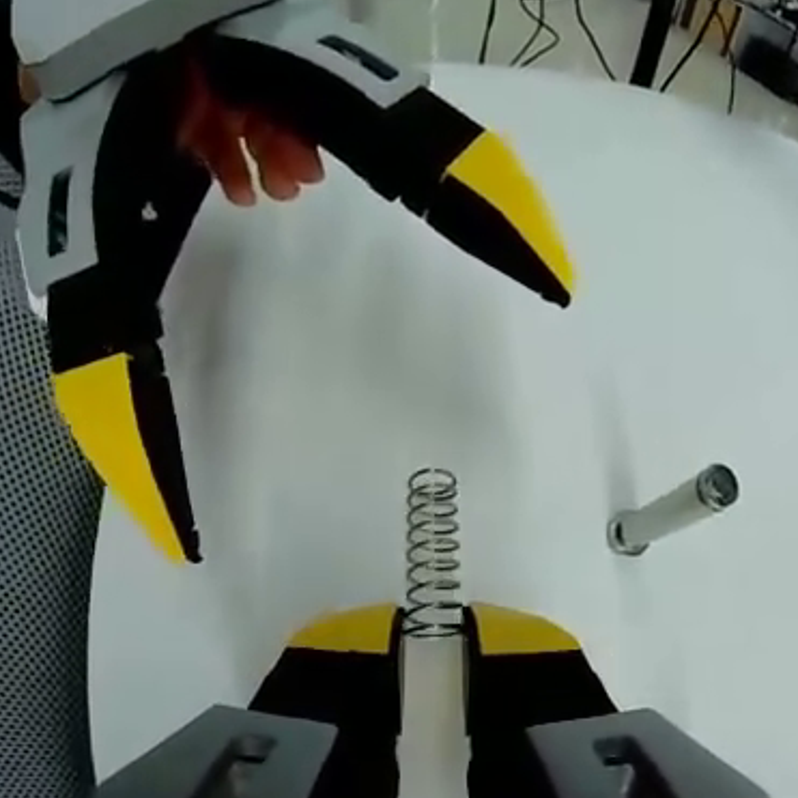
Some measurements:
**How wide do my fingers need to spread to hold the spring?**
18 mm.

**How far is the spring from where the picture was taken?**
147 mm.

